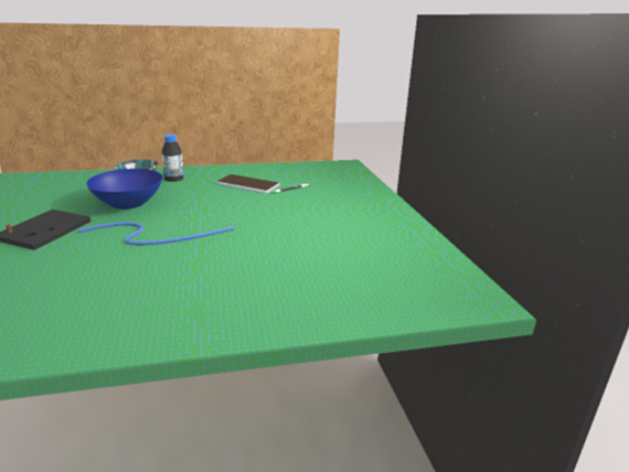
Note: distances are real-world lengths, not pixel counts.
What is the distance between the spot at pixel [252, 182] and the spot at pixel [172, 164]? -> 0.211 m
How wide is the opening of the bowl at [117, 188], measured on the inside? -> 0.160 m
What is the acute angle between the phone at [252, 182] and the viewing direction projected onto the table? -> 68°
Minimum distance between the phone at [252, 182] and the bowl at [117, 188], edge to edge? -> 0.156 m
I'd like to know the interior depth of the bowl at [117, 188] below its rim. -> 0.056 m
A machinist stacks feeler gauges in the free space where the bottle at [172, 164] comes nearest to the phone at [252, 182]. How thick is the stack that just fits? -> 0.098 m
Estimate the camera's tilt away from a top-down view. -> 64°
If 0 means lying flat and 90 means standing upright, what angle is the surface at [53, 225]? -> 1°
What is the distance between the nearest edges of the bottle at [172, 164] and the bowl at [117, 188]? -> 0.082 m
